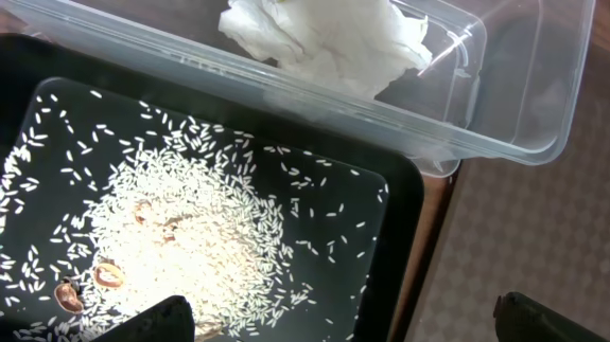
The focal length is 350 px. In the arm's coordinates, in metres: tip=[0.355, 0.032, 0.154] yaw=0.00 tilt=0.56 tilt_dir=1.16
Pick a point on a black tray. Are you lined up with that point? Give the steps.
Black tray: at (36, 61)
Where the gripper would land: (287, 248)
Offset right in the image ≈ -0.153 m
Offset up in the image ≈ 0.116 m
Image right, in the arm's axes = (cos(yaw), sin(yaw)) = (cos(0.00), sin(0.00)) = (1.000, 0.000)
Image up, in the arm's axes = (-sin(yaw), cos(yaw)) = (0.000, 1.000)
Move = offset right × image right + offset up × image up = -0.153 × (1.000, 0.000) + 0.116 × (0.000, 1.000) = (-0.153, 0.116) m
New position = tip + move = (0.355, 0.032) + (-0.153, 0.116) = (0.202, 0.148) m
Length of the move = √((-0.153)² + 0.116²) = 0.192 m
Lined up (within 0.02 m)? 0.192 ≥ 0.02, so no
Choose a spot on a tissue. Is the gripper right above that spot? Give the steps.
Tissue: at (345, 42)
Where the gripper would land: (287, 248)
Offset right in the image ≈ 0.034 m
Offset up in the image ≈ 0.143 m
Image right, in the arm's axes = (cos(yaw), sin(yaw)) = (cos(0.00), sin(0.00)) = (1.000, 0.000)
Image up, in the arm's axes = (-sin(yaw), cos(yaw)) = (0.000, 1.000)
Move = offset right × image right + offset up × image up = 0.034 × (1.000, 0.000) + 0.143 × (0.000, 1.000) = (0.034, 0.143) m
New position = tip + move = (0.355, 0.032) + (0.034, 0.143) = (0.389, 0.175) m
Length of the move = √(0.034² + 0.143²) = 0.147 m
Lined up (within 0.02 m)? 0.147 ≥ 0.02, so no
